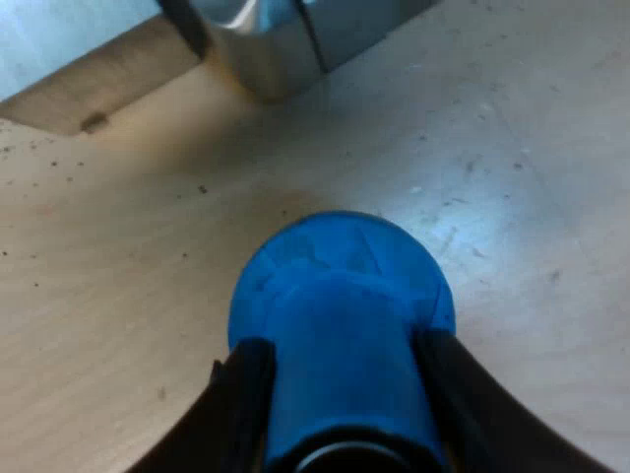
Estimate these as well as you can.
- How much more remote from the camera is the point at [547, 349] than the point at [425, 312], in cm?
- 8.3 cm farther.
- What is the true 3D distance from the point at [229, 364] to the point at [614, 176], in cm?
- roughly 15.7 cm
- How far into the scene is the point at [614, 176], counting from the camera, in cm?
- The camera is 20.2 cm from the point at [614, 176].
